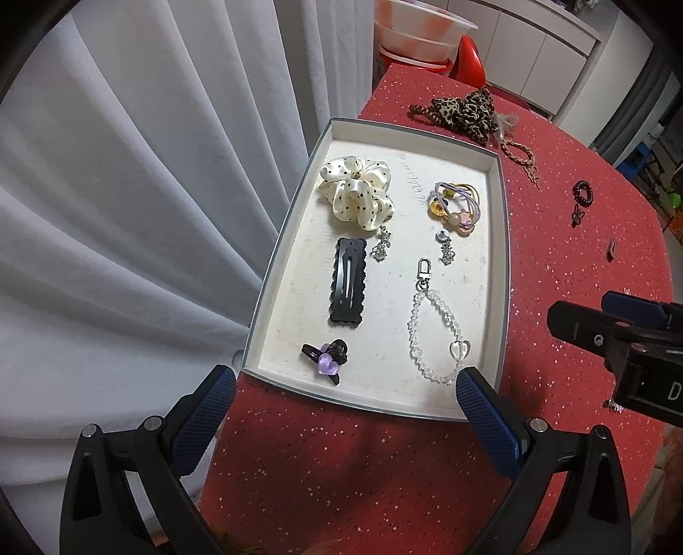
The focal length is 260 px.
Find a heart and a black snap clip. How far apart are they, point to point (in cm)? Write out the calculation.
Heart: pixel (460, 349), depth ≈ 22.1 cm
Black snap clip: pixel (347, 281), depth ≈ 23.8 cm
Difference across the image ≈ 12.1 cm
Depth difference = 23.8 - 22.1 = 1.7 cm
Straight-line distance = √(difference across the image² + depth difference²) = √(12.1² + 1.7²) = 12.2 cm
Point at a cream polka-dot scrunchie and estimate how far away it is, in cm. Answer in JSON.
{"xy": [356, 192], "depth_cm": 20.3}
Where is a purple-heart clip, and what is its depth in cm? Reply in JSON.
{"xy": [326, 360], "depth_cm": 20.1}
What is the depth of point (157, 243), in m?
0.283
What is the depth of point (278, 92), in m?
0.352
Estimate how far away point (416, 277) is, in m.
0.240
